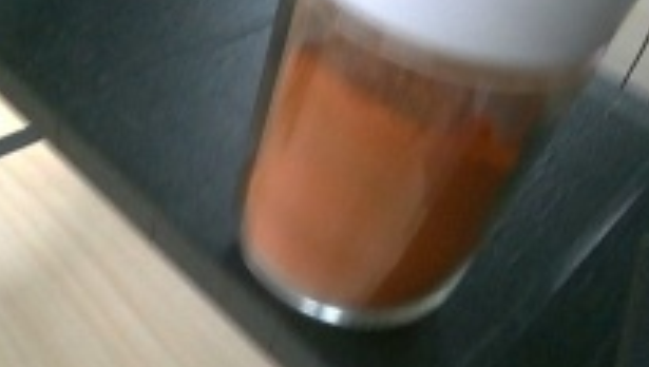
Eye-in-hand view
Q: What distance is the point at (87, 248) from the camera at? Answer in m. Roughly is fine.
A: 0.35 m
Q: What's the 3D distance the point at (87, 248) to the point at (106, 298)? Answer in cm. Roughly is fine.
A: 4 cm
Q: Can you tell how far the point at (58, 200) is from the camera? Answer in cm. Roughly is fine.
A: 37 cm
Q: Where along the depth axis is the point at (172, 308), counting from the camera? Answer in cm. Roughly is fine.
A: 34 cm
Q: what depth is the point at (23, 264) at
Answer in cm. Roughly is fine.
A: 33 cm
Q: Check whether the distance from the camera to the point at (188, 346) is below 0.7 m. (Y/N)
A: Y
